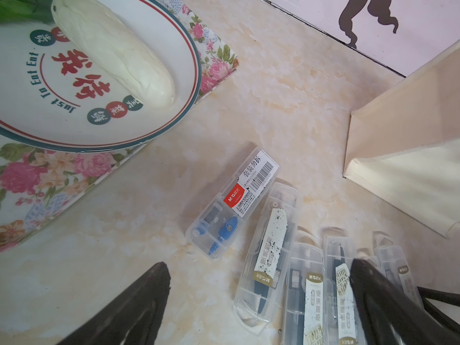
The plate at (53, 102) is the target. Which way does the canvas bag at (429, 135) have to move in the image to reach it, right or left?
left

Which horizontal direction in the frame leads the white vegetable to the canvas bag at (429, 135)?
right

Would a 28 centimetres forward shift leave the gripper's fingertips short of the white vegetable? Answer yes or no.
No.

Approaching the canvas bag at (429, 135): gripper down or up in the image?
up

